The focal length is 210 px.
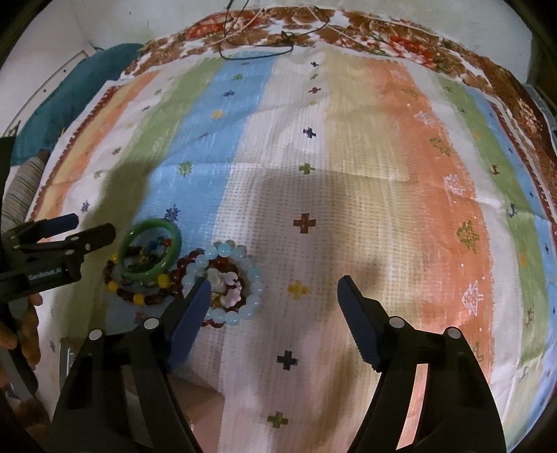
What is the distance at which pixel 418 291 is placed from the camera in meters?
0.154

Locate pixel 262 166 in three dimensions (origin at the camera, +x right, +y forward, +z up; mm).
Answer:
(-16, 220, 64)

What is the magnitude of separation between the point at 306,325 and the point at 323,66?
422 millimetres

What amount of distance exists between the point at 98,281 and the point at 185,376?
0.151 metres

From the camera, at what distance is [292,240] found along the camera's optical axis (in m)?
0.183

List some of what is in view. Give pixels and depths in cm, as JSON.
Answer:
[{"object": "striped cloth", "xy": [348, 156], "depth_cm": 21.7}]

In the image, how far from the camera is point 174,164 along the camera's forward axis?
240 millimetres

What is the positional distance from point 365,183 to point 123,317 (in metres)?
0.285

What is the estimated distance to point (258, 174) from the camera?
0.217 metres

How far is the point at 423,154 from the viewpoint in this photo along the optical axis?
0.214 meters

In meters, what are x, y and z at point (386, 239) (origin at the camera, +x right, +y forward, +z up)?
(0.098, 0.175, -0.011)

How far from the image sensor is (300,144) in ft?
0.747

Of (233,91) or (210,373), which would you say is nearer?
(210,373)

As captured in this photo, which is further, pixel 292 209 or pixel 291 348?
pixel 292 209

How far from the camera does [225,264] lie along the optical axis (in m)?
0.175

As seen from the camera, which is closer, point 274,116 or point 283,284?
point 283,284

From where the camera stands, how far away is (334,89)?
279 mm

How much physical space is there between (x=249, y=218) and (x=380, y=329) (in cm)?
15.2
